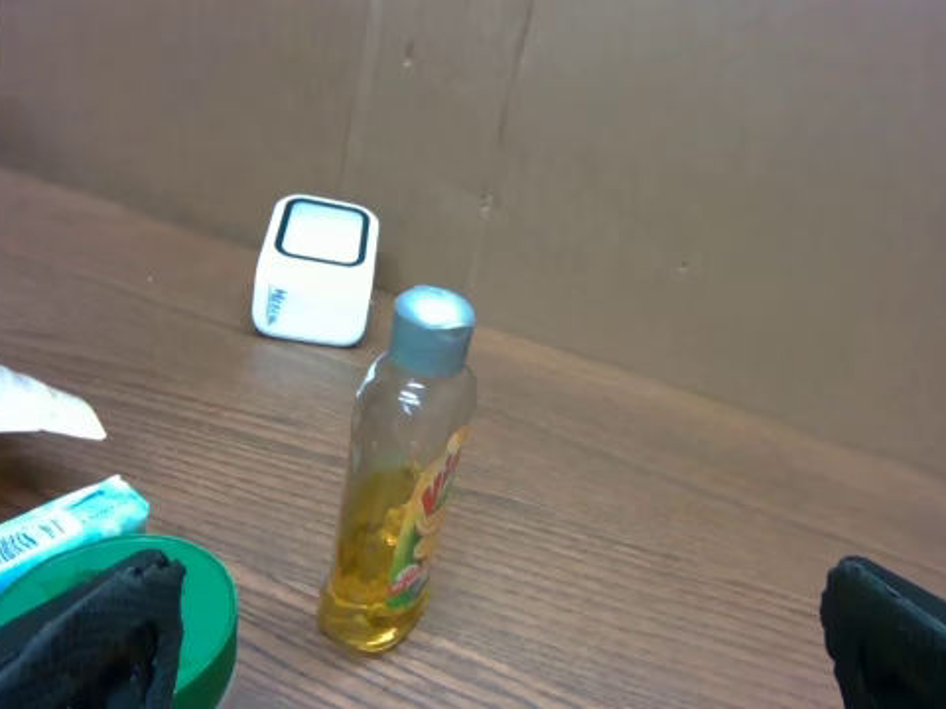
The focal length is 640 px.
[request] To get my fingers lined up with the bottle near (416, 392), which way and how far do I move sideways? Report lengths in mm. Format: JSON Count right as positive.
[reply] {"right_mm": -39}
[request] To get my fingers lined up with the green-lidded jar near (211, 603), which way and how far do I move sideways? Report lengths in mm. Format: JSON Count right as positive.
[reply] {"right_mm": -94}
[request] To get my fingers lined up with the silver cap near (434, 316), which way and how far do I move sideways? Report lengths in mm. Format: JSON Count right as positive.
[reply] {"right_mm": -32}
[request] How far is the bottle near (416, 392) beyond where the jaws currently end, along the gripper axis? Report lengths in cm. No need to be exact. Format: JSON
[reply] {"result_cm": 14}
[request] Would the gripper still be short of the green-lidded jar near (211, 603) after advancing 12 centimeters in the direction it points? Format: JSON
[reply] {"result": false}
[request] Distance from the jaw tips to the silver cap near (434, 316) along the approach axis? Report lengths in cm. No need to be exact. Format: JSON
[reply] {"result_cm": 15}
